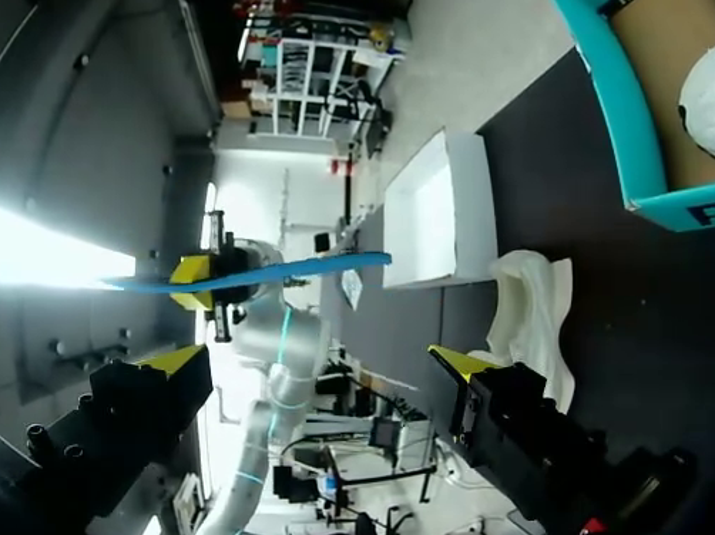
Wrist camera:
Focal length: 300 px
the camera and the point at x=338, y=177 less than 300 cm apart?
no
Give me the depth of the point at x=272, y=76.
about 360.0 cm
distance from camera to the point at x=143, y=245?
about 370.2 cm
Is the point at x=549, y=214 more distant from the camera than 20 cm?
yes
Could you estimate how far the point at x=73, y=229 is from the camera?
about 199.5 cm
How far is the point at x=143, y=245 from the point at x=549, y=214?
about 481.7 cm
